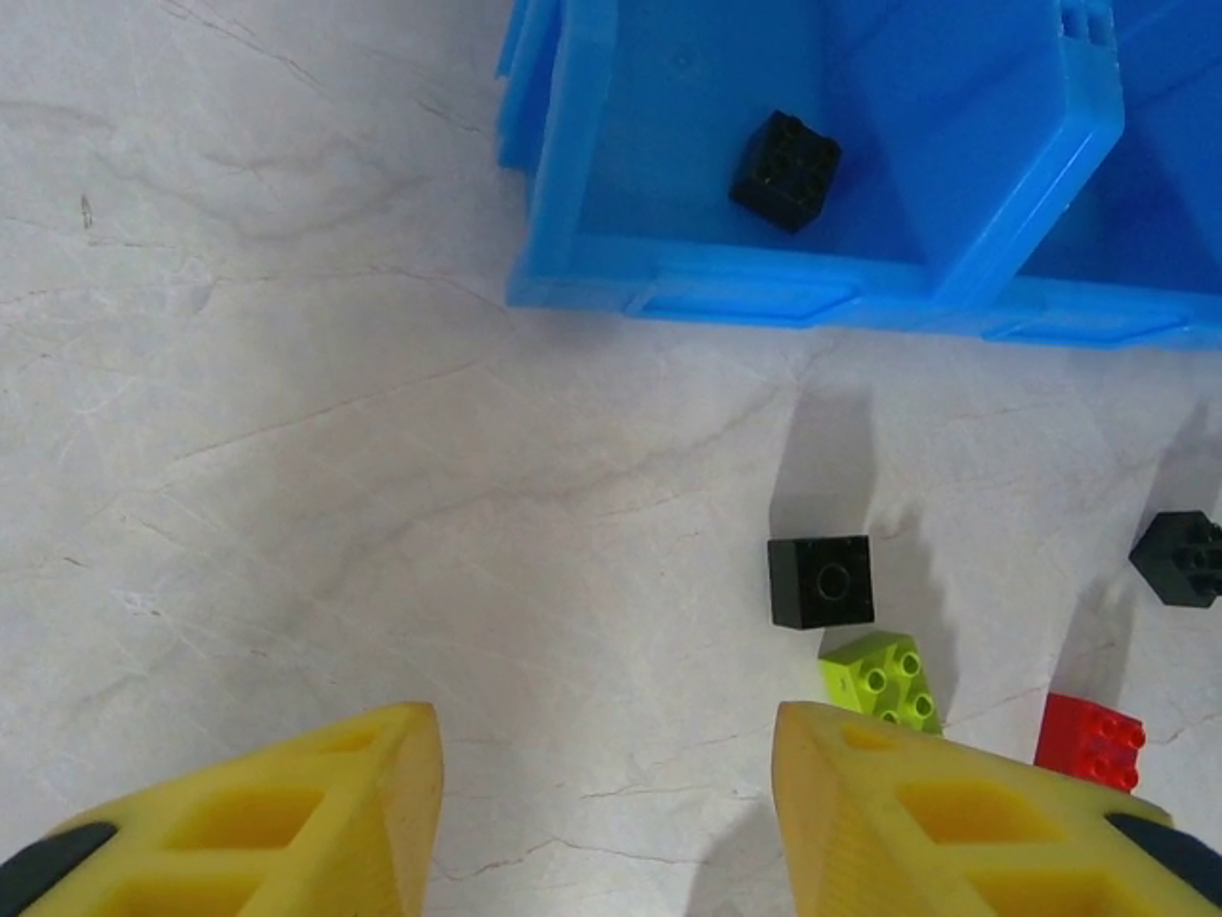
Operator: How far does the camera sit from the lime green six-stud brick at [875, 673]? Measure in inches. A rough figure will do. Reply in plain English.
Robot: In camera coordinates, the lime green six-stud brick at [875, 673] has a depth of 11 inches.
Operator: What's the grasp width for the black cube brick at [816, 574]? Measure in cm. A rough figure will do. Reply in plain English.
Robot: To grasp the black cube brick at [816, 574], the gripper must open about 4 centimeters.
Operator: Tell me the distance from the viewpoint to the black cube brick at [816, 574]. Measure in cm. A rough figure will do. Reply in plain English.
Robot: The black cube brick at [816, 574] sits 27 centimeters from the camera.
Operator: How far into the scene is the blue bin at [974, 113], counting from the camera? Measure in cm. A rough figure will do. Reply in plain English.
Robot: Looking through the camera, the blue bin at [974, 113] is about 24 centimeters away.
